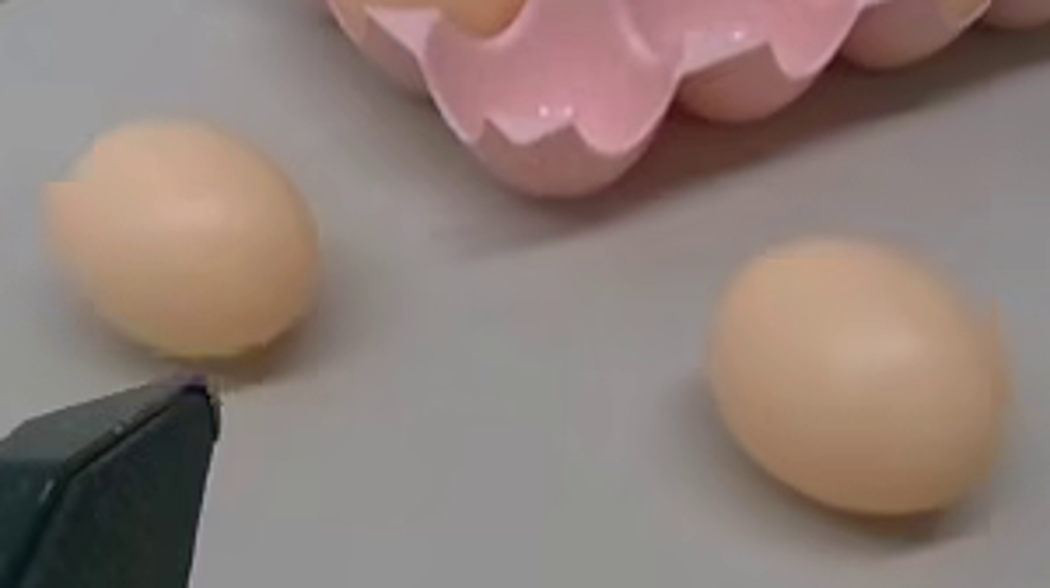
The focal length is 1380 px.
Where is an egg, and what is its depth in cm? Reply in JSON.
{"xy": [859, 376], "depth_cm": 20.0}
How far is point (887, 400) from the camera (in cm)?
20.0
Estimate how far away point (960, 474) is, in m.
0.21
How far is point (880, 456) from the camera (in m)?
0.20
